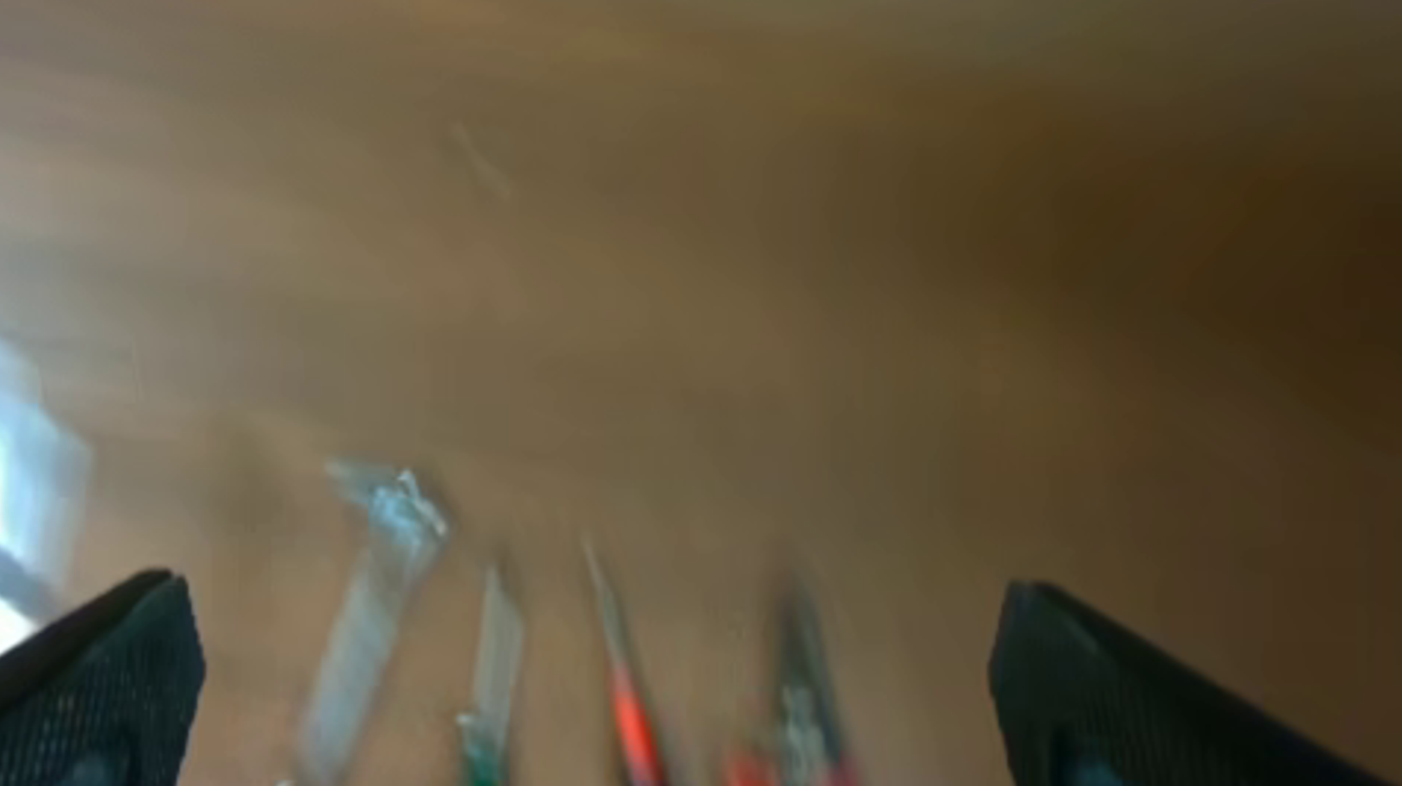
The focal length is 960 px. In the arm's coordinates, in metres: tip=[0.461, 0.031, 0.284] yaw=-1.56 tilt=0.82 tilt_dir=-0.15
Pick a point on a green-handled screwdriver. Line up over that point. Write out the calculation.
Green-handled screwdriver: pixel (502, 628)
Spot straight below the gripper: (469, 645)
Offset right in the picture ≈ 0.012 m
Offset up in the picture ≈ 0.007 m
Picture right, in the arm's axes = (cos(yaw), sin(yaw)) = (cos(-1.56), sin(-1.56)) = (0.011, -1.000)
Picture up, in the arm's axes = (-sin(yaw), cos(yaw)) = (1.000, 0.011)
Move = offset right × picture right + offset up × picture up = 0.012 × (0.011, -1.000) + 0.007 × (1.000, 0.011) = (0.007, -0.012) m
Target = tip + move = (0.461, 0.031) + (0.007, -0.012) = (0.468, 0.019) m
Length of the move = √(0.007² + (-0.012)²) = 0.014 m
Lined up already (within 0.02 m)? 0.014 < 0.02, so yes
